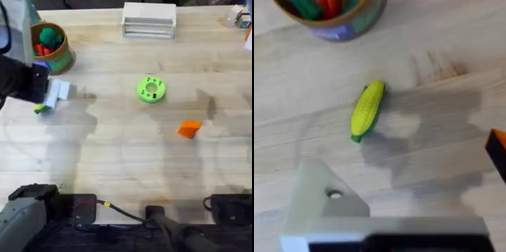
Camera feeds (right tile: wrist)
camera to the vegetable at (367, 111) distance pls About 35.2 cm
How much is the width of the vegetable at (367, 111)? About 3.7 cm
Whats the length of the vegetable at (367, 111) About 9.2 cm
